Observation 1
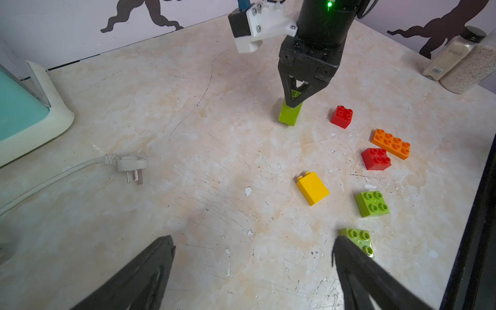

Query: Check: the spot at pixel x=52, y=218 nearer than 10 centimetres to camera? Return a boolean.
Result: False
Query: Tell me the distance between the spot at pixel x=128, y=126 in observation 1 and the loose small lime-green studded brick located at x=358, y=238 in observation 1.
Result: 39.6 centimetres.
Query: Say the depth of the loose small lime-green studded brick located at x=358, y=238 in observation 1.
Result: 22.9 centimetres.
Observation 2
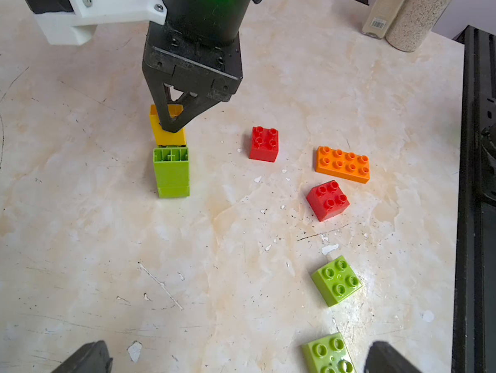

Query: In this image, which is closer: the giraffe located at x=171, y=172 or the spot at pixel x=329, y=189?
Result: The giraffe located at x=171, y=172.
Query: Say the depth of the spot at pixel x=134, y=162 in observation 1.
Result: 23.7 centimetres.
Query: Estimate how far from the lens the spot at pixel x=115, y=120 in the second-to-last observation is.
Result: 31.0 centimetres.
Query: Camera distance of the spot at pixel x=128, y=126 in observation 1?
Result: 30.6 centimetres.
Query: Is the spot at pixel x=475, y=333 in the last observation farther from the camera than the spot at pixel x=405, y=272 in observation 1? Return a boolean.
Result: True
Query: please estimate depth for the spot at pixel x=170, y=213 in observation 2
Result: 28.4 centimetres.
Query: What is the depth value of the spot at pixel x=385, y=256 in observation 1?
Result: 23.8 centimetres.
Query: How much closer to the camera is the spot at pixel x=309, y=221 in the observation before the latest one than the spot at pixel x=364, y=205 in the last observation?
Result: 8.1 centimetres.
